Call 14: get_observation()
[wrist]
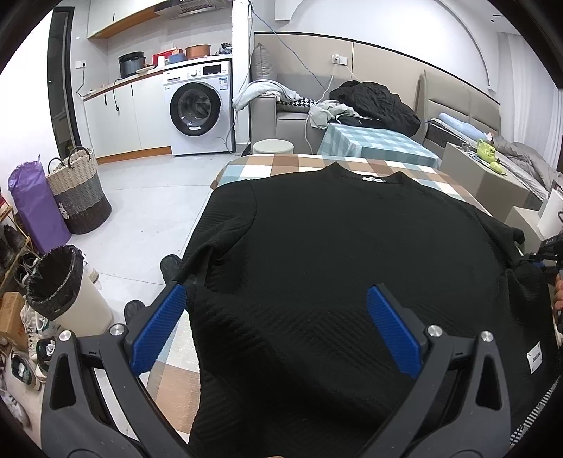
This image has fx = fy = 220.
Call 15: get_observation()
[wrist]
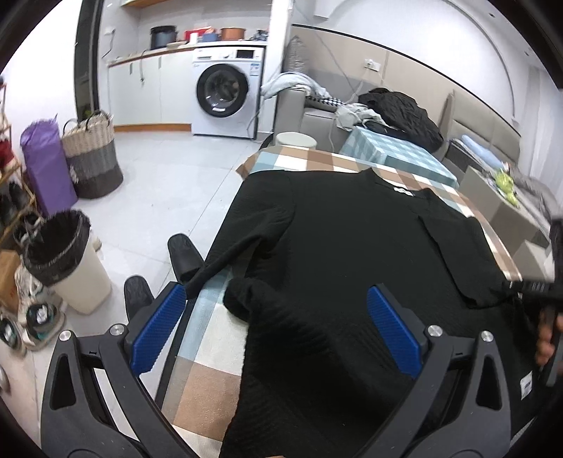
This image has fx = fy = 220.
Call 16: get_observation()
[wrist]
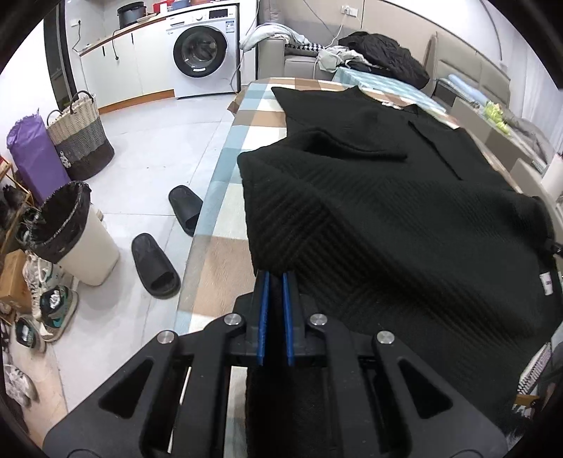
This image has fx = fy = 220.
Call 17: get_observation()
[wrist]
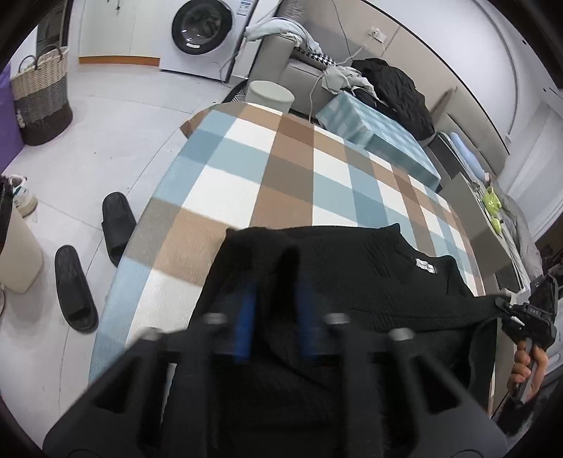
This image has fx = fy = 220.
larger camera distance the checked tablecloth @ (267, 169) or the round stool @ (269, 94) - The round stool.
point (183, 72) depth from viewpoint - 58.8in.
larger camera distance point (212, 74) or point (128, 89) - Point (212, 74).
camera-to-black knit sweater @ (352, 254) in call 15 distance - 12.3in.
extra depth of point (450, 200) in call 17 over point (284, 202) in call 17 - 24.4in.
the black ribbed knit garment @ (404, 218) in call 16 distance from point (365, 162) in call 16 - 3.9in.
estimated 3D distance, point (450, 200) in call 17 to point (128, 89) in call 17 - 91.9in.
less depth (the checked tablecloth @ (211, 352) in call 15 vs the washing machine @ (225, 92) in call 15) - The checked tablecloth.
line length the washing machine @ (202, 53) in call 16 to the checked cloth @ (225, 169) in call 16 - 89.1in.
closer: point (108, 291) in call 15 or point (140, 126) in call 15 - Point (108, 291) in call 15.
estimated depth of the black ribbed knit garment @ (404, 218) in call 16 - 6.7in.
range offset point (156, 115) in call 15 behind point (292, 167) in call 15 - 60.7in.
